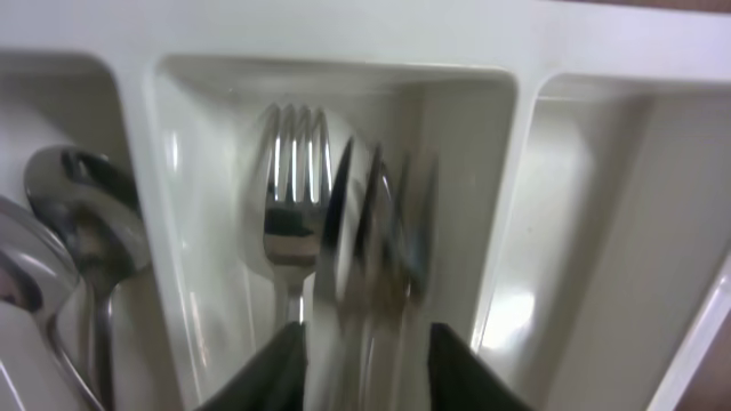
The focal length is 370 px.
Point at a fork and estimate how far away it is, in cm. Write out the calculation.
Location: (295, 210)
Edge pixels: (265, 213), (324, 215)
Apparent size = √((324 - 265)² + (215 - 213)²) = 59 px
Real size ≈ 2.3 cm
Depth = focal length × real size / apparent size = 370 × 2.3 / 59 = 14.4 cm
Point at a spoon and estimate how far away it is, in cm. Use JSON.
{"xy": [80, 190], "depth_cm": 11.7}
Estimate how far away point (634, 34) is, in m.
0.103
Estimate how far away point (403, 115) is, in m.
0.146
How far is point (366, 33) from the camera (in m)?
0.089
